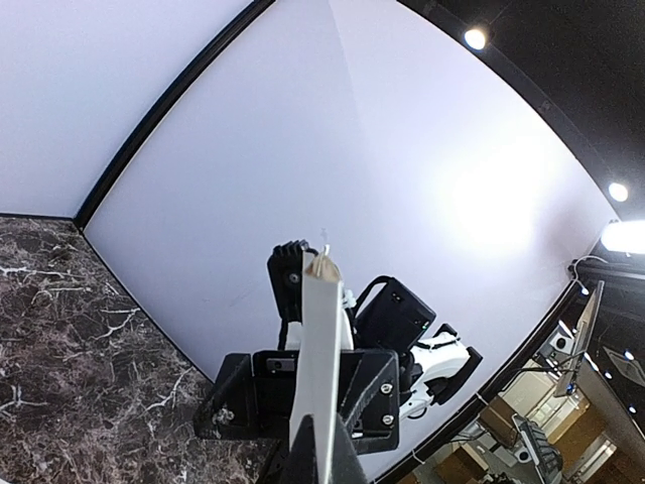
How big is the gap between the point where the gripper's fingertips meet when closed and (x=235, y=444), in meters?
0.585

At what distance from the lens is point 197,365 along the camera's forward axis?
75.6 cm

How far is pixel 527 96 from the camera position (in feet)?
6.681

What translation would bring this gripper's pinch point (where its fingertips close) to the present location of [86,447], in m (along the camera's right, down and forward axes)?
(-0.298, 0.211, 0.235)

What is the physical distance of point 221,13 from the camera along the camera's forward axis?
67.5 centimetres

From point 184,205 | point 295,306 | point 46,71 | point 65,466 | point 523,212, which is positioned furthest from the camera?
point 184,205

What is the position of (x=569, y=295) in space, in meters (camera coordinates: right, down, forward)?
(0.581, 0.119, 0.631)

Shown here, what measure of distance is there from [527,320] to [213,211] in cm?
74.6

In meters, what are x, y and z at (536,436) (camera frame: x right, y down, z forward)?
(0.454, 0.392, 0.527)

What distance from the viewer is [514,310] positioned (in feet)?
2.162

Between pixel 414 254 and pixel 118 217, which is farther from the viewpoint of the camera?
pixel 118 217

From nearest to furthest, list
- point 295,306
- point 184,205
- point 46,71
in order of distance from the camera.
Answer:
1. point 295,306
2. point 46,71
3. point 184,205

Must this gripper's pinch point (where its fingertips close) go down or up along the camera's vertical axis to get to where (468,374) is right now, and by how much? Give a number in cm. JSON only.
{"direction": "down", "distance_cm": 15.9}

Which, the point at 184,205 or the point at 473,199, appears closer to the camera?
the point at 473,199

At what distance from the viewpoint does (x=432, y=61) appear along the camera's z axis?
2.234 feet

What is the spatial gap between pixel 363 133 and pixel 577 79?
7.133 ft

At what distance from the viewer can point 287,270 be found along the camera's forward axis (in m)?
0.233

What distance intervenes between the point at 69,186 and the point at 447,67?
0.925 m

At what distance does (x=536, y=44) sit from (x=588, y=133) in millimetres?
745

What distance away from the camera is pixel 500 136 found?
0.661 m

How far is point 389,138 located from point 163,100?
1.794ft

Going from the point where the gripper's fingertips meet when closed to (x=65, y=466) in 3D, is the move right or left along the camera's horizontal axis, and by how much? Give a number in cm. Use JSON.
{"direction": "left", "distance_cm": 30.1}

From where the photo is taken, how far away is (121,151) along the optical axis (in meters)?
0.760

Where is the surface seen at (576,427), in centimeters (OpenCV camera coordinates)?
(413.8, 288.2, 379.9)

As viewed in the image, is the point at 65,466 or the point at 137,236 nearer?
the point at 65,466

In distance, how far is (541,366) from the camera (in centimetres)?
63.1

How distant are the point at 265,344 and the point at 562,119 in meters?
2.550
